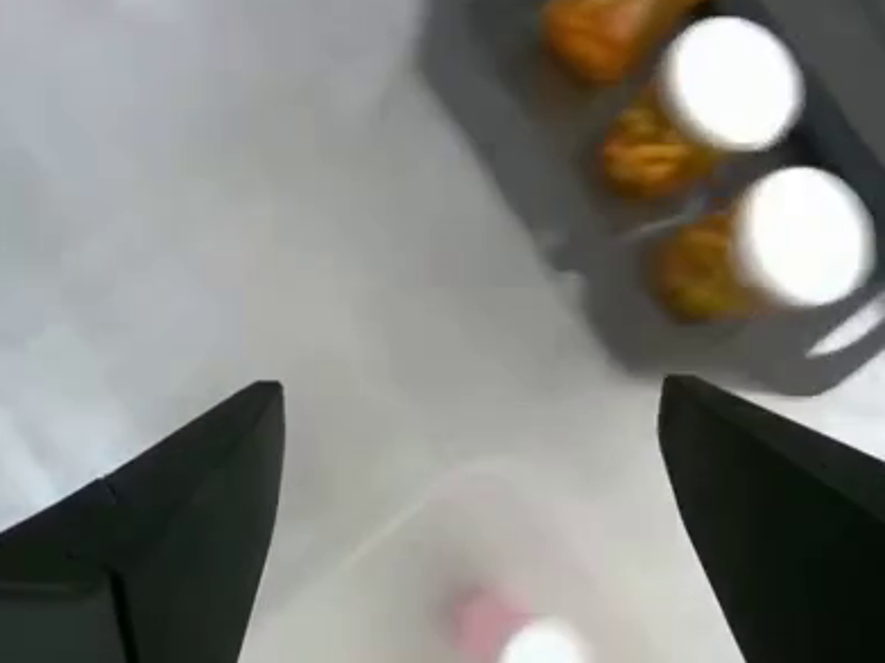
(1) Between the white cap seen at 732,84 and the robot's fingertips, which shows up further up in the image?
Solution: The white cap seen at 732,84
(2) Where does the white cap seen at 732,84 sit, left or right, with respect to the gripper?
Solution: Right
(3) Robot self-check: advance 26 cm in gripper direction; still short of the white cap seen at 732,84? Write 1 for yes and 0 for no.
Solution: 0
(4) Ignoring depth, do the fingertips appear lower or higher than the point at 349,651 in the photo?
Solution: Higher
